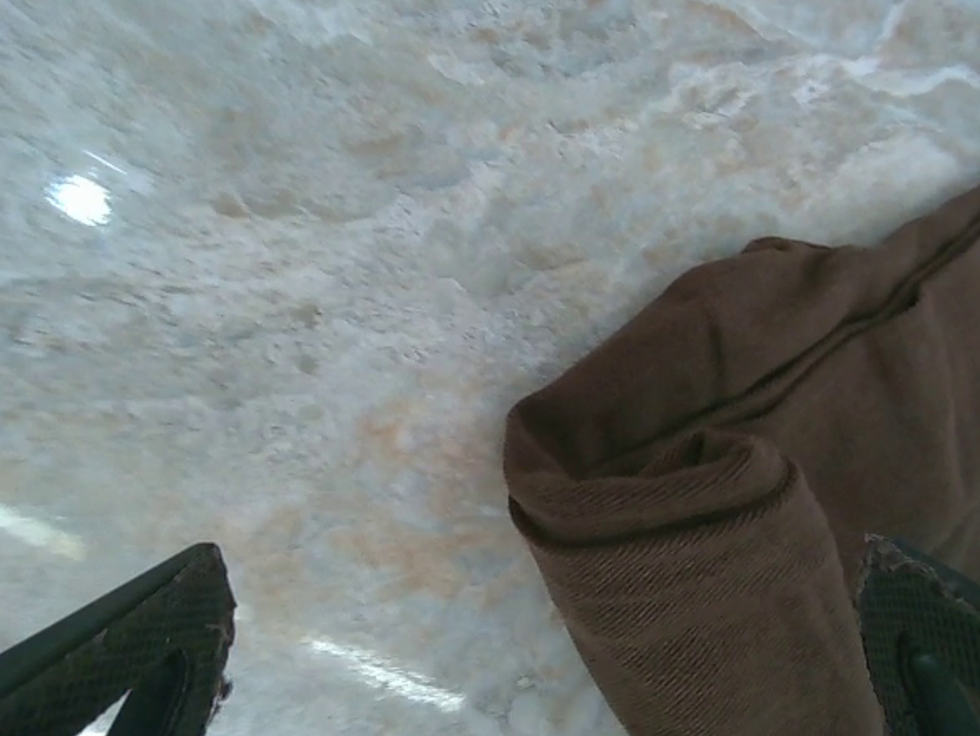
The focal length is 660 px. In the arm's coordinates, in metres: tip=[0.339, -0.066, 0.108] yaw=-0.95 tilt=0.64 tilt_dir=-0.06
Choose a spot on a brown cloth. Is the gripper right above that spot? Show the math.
Brown cloth: pixel (808, 397)
Where the gripper would land: (395, 474)
Error right in the picture ≈ 0.137 m
Error up in the picture ≈ 0.019 m
Picture right, in the arm's axes = (cos(yaw), sin(yaw)) = (cos(-0.95), sin(-0.95)) = (0.582, -0.813)
Picture up, in the arm's axes = (-sin(yaw), cos(yaw)) = (0.813, 0.582)
Move = error right × picture right + error up × picture up = 0.137 × (0.582, -0.813) + 0.019 × (0.813, 0.582) = (0.095, -0.100) m
Goal = tip + move = (0.339, -0.066) + (0.095, -0.100) = (0.434, -0.166) m
Length of the move = √(0.095² + (-0.100)²) = 0.138 m
Lined up (within 0.02 m)? 0.138 ≥ 0.02, so no
